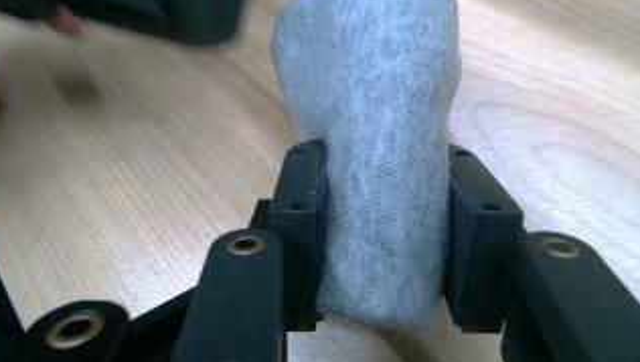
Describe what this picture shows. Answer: A black two-jawed gripper is holding a piece of soft grey fabric above a light wood-grain surface.
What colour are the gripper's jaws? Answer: The gripper's jaws are black.
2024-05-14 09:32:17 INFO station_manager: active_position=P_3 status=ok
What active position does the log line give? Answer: The active position is P_3.
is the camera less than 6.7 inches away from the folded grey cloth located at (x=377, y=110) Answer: Yes.
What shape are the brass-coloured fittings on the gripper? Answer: They are round, like small rings.
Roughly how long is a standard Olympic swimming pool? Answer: 50 metres
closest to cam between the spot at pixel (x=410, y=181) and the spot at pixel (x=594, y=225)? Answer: The spot at pixel (x=410, y=181).
